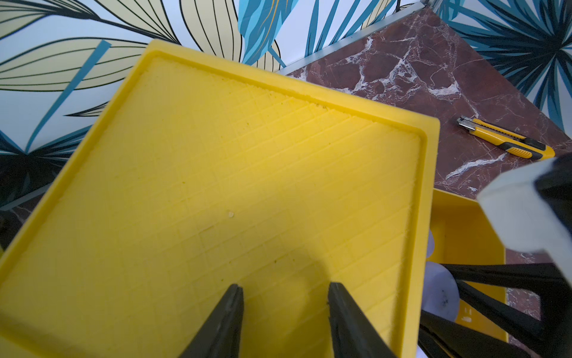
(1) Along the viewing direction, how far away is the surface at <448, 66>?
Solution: ~42.4 cm.
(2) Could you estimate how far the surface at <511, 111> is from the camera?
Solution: ~39.1 cm.
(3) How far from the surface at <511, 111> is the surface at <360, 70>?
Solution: ~30.0 cm.
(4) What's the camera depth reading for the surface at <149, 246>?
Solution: ~10.9 cm.
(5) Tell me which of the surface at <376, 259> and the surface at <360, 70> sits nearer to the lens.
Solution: The surface at <376, 259>.
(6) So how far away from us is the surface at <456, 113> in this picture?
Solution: ~38.9 cm.
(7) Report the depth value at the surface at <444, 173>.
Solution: ~35.2 cm.
